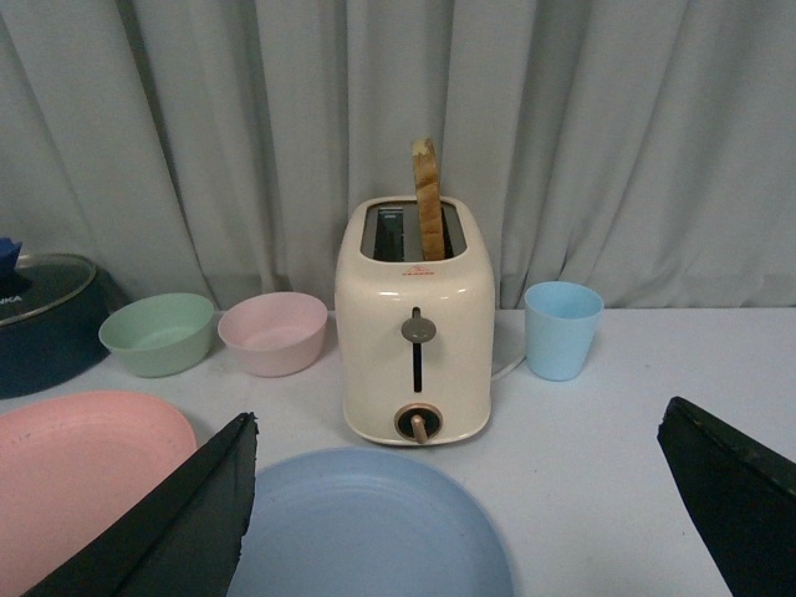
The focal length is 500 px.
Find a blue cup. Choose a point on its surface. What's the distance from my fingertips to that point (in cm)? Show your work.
Where the fingertips would meet: pixel (437, 415), depth ≈ 10.0 cm
Blue cup: pixel (565, 338), depth ≈ 47.0 cm
Forward = object depth - fingertip depth = 47.0 - 10.0 = 37.0 cm
Right of the fingertips ≈ 15.0 cm
Down from the fingertips ≈ 1.0 cm
Total distance = √(forward² + right² + down²) = √(37.0² + 15.0² + 1.0²) = 39.9 cm
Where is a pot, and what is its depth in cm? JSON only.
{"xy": [54, 310], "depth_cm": 48.7}
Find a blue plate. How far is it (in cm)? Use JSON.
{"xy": [352, 521], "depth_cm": 36.4}
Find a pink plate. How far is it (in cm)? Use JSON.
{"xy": [81, 454], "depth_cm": 42.5}
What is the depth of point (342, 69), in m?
0.463
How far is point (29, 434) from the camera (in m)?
0.431
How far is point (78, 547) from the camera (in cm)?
35.1
